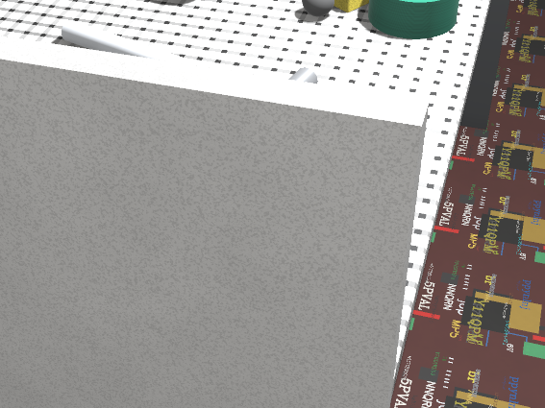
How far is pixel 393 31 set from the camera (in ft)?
3.601

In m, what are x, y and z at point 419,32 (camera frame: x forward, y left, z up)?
(1.090, -0.172, 0.201)

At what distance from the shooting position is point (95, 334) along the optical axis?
1.874 feet

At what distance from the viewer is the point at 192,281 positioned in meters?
0.512

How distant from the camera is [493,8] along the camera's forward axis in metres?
2.077

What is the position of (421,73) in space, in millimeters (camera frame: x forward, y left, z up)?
(1040, -166, 146)

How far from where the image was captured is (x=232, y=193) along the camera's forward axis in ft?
1.511

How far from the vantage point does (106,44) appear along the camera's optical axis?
105.7cm

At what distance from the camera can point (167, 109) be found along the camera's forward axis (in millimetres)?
438

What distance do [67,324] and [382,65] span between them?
0.590 metres

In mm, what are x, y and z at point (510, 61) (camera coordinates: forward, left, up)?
(2516, -641, 383)

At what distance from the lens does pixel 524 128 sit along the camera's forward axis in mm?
2287

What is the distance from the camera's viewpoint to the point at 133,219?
49.4 centimetres
